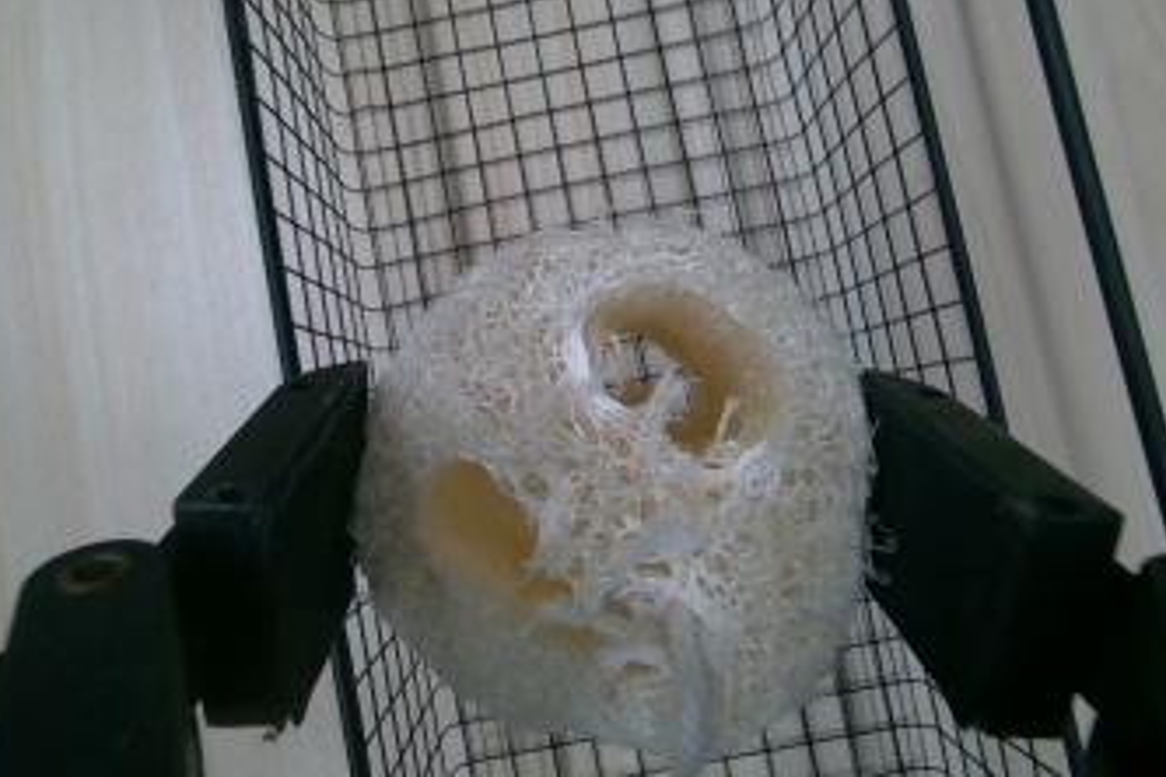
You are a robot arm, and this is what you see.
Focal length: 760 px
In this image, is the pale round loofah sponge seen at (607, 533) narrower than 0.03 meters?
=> no
